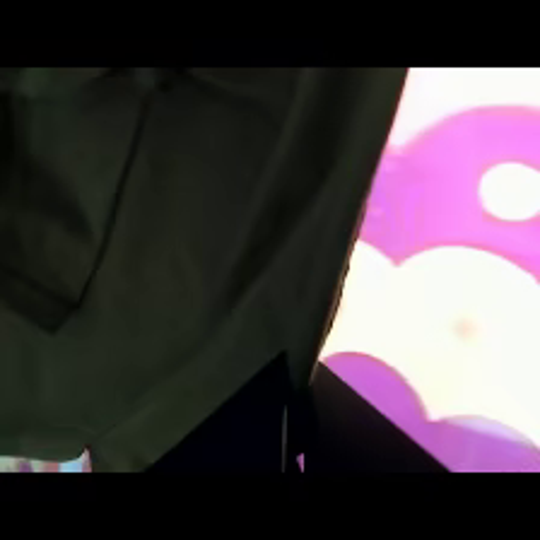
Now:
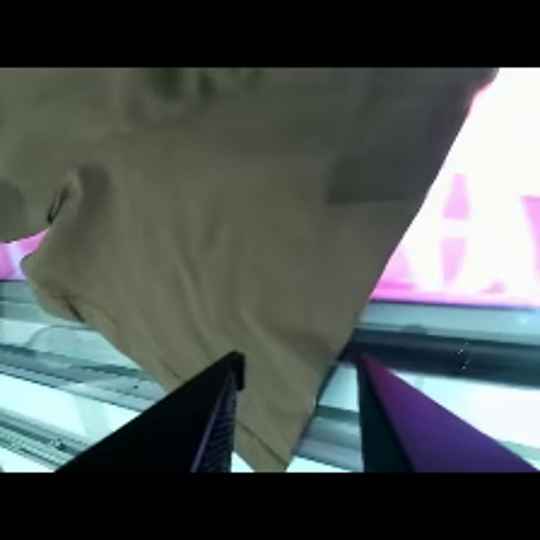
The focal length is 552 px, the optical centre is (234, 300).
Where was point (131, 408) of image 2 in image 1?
out of view
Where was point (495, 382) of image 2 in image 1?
out of view
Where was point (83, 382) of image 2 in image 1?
out of view
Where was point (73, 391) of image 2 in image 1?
out of view
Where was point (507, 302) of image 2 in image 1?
out of view
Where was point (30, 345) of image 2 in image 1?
out of view
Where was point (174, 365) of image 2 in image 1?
out of view
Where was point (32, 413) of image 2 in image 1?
out of view
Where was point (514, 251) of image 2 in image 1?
out of view
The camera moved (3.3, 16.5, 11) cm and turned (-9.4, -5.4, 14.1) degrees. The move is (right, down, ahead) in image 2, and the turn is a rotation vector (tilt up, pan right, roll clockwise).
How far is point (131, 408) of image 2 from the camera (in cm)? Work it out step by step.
In image 1: out of view, so can't triangulate
Depth ~ 36.4 cm
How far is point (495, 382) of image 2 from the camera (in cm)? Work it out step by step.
In image 1: out of view, so can't triangulate
Depth ~ 20.3 cm
